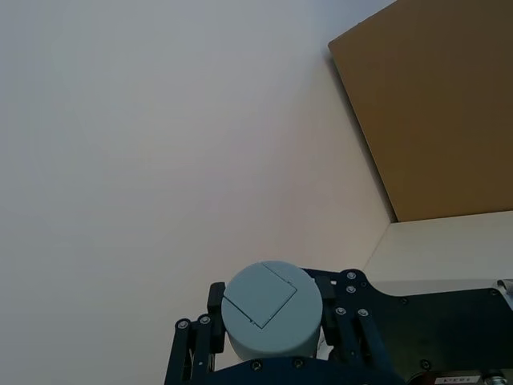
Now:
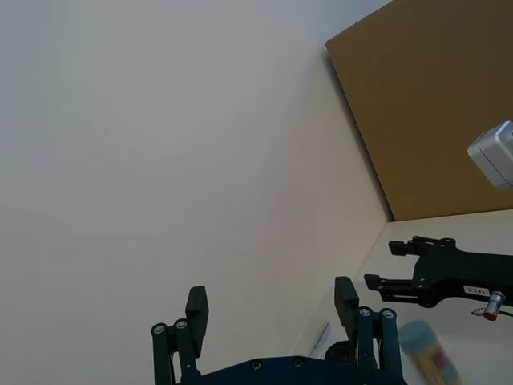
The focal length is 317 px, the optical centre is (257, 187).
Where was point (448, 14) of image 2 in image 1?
[451, 15]
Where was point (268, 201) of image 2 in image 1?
[271, 202]
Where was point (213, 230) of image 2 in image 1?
[215, 231]
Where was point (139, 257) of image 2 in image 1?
[141, 257]
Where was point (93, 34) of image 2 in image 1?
[96, 36]
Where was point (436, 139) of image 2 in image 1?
[439, 140]
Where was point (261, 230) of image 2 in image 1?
[264, 231]
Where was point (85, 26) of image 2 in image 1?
[88, 29]
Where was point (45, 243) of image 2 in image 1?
[48, 243]
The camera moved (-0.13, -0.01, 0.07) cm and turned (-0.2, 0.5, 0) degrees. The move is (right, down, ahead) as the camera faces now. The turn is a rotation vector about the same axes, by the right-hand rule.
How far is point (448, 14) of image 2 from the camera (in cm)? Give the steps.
Match in image 1: (451, 15)
Lens distortion: small
Without the rotation = (451, 15) rotated by (0.2, -0.5, 0) degrees = (448, 14)
Parallax in x = 448 - 448 = 0 px, too small to triangulate
Depth by eye ~ 63.9 cm
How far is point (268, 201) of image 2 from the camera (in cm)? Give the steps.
Match in image 1: (271, 202)
Lens distortion: small
Without the rotation = (271, 202) rotated by (0.2, -0.5, 0) degrees = (268, 201)
Parallax in x = 268 - 268 = 0 px, too small to triangulate
Depth by eye ~ 59.0 cm
